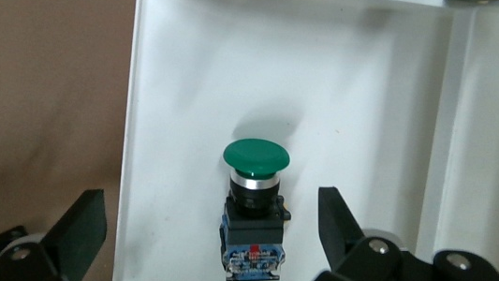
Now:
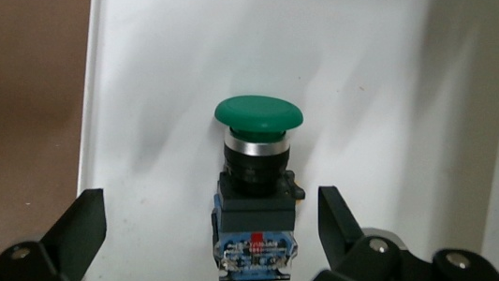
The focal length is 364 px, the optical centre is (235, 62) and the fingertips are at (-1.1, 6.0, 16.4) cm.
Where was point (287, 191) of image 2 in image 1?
[278, 213]
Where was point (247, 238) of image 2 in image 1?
[247, 249]
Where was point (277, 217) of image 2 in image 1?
[270, 234]
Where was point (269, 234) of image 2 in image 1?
[263, 246]
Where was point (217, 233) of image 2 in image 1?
[225, 245]
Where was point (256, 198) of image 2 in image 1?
[254, 219]
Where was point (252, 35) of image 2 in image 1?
[251, 92]
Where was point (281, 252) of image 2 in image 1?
[272, 259]
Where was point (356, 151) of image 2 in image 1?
[332, 179]
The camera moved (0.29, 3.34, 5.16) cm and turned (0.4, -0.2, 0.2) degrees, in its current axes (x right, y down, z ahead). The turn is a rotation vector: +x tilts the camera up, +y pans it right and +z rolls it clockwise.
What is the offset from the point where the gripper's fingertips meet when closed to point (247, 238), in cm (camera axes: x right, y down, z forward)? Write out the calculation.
In image 1: (247, 249)
Lens distortion: small, but the parallax is too slight for a reliable depth
Estimated depth: about 15.0 cm
Right of the camera = (x - centre x) * depth / focal length = (247 - 235) * 15.0 / 364 = 0.5 cm
Down from the camera = (y - centre y) * depth / focal length = (238 - 62) * 15.0 / 364 = 7.3 cm
Offset = (right, down, depth) - fingertips = (0.5, 7.3, 15.0) - (-1.1, 6.0, 16.4) = (1.6, 1.3, -1.4) cm
Would closing now pinch that exact spot? maybe
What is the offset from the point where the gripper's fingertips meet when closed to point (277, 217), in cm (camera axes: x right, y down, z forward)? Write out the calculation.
In image 1: (270, 234)
Lens distortion: small
Without the rotation = (270, 234) rotated by (-0.4, 0.2, -0.2) degrees = (272, 237)
Shift in y = 237 - 217 = 20 px
Pixels from centre = 237 - 62 = 175 px
Depth = (focal length * move down - pixels from centre * move ahead) / shift = (364 * 3.34 - 175 * 5.16) / 20 = (1215.76 - 903) / 20 = 312.76 / 20 = 15.6 cm
Right of the camera = (x - centre x) * depth / focal length = (277 - 235) * 15.6 / 364 = 1.8 cm
Down from the camera = (y - centre y) * depth / focal length = (217 - 62) * 15.6 / 364 = 6.6 cm
Offset = (right, down, depth) - fingertips = (1.8, 6.6, 15.6) - (-1.1, 6.0, 16.4) = (2.9, 0.6, -0.8) cm
Would closing now pinch that exact spot? maybe
